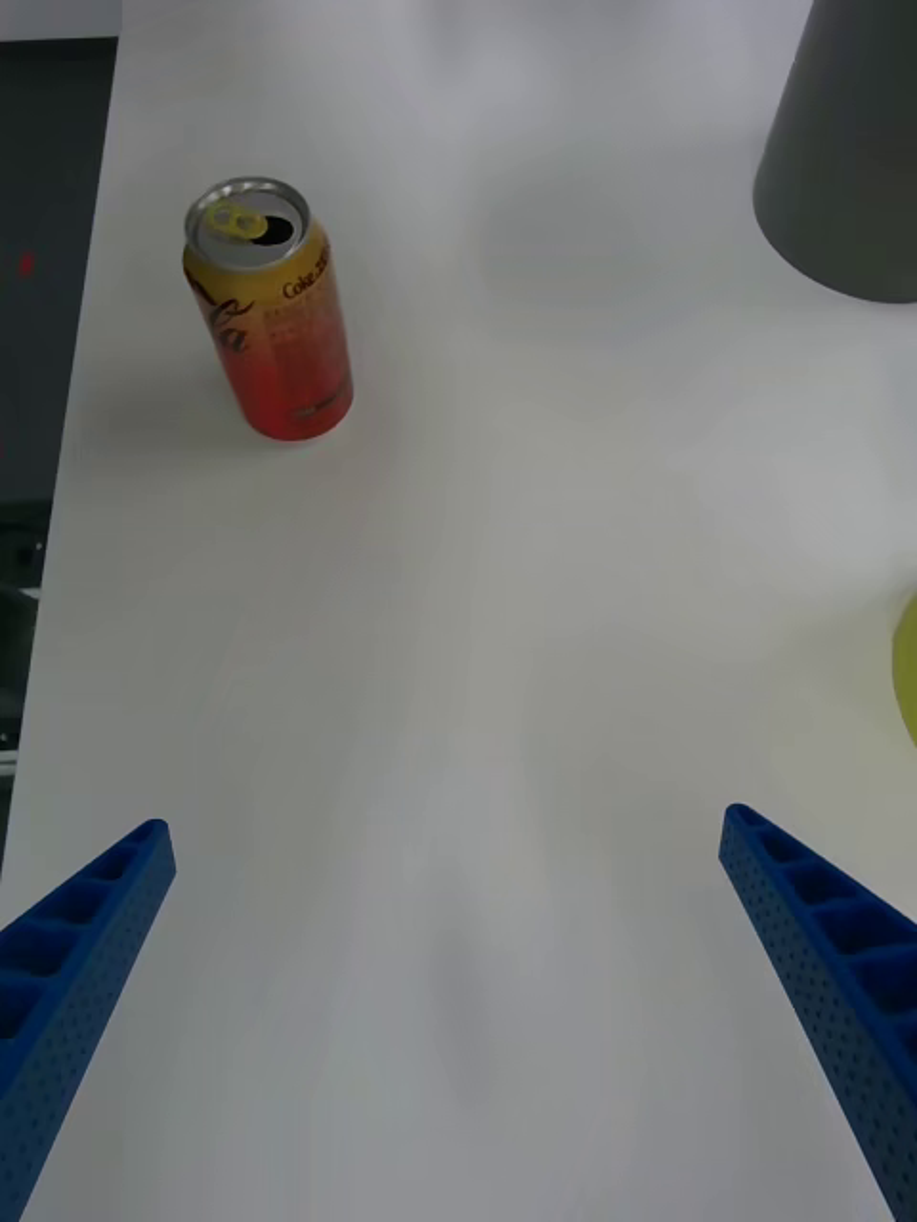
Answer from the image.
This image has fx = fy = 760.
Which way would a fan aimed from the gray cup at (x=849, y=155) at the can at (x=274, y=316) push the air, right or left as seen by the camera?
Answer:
left
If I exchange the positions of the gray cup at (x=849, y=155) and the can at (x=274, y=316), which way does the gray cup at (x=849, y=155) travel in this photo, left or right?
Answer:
left
